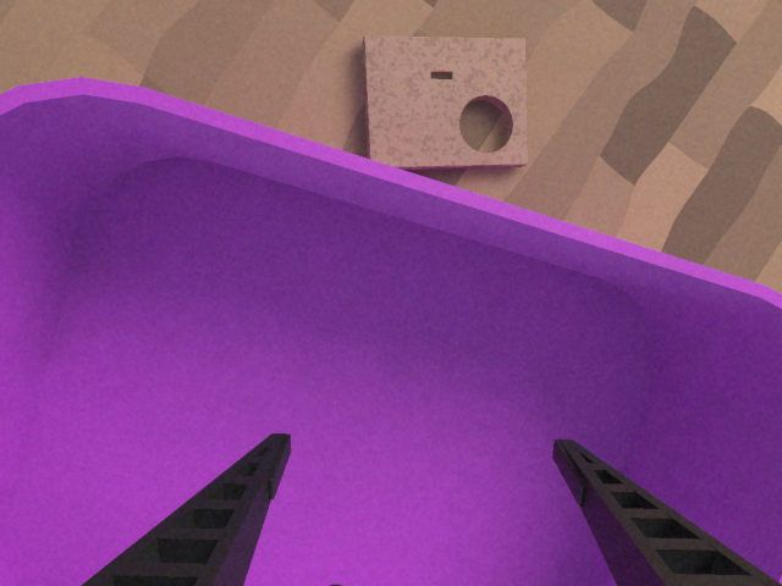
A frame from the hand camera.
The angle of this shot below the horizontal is 79°.
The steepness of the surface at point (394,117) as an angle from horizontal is 0°.
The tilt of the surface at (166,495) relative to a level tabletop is 0°.
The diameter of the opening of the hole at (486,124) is 33mm.
